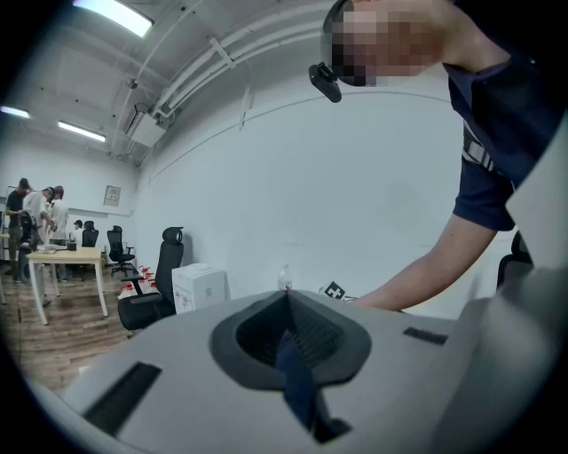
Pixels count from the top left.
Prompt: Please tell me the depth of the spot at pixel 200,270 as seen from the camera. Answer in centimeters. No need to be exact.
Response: 83cm

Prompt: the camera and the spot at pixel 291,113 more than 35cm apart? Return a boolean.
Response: true

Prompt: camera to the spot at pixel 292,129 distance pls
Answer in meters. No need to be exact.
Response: 0.83m

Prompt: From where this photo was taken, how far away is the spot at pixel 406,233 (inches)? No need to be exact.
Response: 21in

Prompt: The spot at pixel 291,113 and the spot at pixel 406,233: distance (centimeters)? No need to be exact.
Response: 111cm

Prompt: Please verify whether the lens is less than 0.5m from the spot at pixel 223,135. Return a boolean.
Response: false

